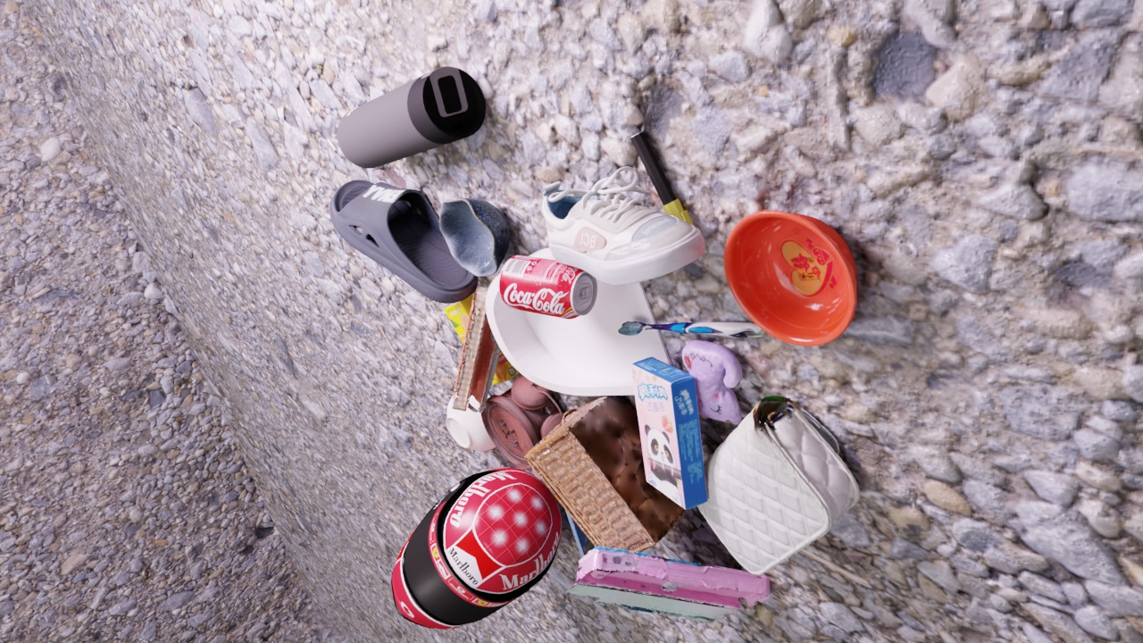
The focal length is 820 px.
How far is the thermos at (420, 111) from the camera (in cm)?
102.2
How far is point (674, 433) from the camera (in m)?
0.905
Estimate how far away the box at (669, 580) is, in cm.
104.0
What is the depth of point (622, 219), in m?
0.774
